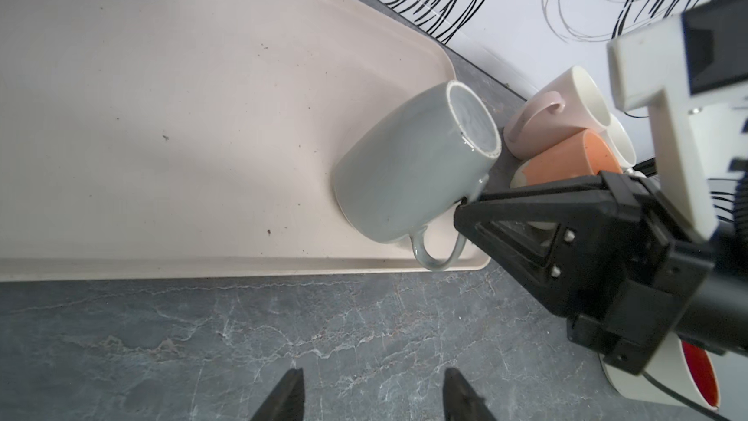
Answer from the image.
Q1. how far is the tray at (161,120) in front of gripper along the direction its pointing
Roughly is fine.
A1. For the fingertips to be even with the tray, the arm must advance 131mm.

Q2. how far is the mug at (418,163) in front of gripper along the direction its pointing
Roughly is fine.
A2. For the fingertips to be even with the mug at (418,163), the arm must advance 108mm.

Q3. So if I just push forward from here, do I pass within 23mm of the mug at (418,163)? (yes/no)
A3. no

